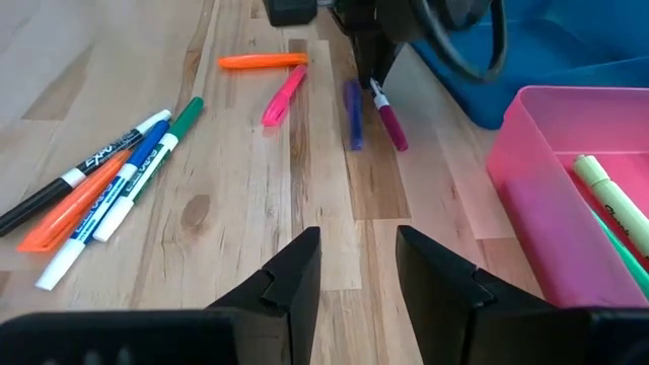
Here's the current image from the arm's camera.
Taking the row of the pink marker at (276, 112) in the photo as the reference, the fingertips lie below it.
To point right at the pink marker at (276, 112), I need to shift 2.3 inches to the left and 0.5 inches up.
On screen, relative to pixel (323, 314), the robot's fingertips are higher.
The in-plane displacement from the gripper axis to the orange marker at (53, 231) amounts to 7.2 inches to the left and 1.7 inches down.
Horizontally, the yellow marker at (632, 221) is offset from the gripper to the right.
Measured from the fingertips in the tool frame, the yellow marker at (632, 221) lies 8.3 inches to the right, 2.2 inches down and 4.7 inches forward.
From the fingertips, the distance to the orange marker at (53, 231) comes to 8.0 inches.
